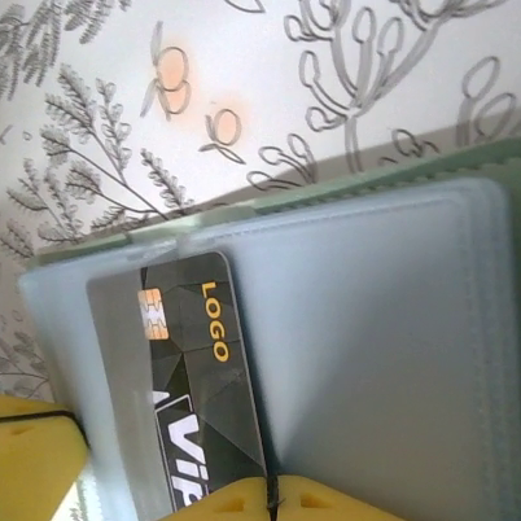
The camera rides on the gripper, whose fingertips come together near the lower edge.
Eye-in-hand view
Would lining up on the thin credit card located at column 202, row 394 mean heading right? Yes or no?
No
